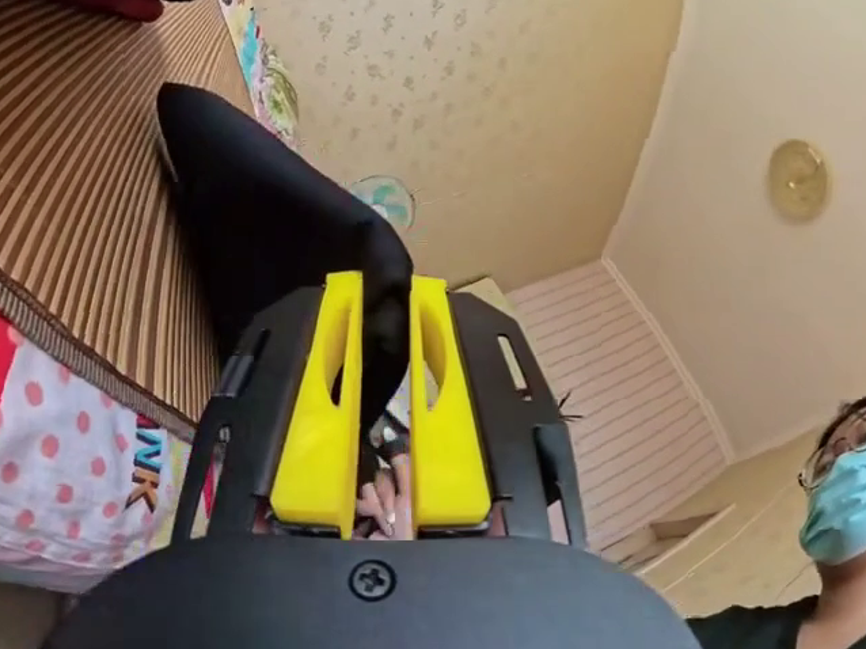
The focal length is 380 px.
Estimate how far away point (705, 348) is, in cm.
297.8
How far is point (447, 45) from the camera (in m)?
1.966
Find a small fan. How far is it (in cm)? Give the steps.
Position in the image: (382, 194)
Edges: (365, 178), (413, 216)
Size in the image = sqrt((413 - 365)^2 + (216 - 178)^2) = 61 px
True size ≈ 37.0 cm
Depth = focal length * true size / size in the image = 380 * 37.0 / 61 = 230.5 cm
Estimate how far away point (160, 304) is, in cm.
26.6
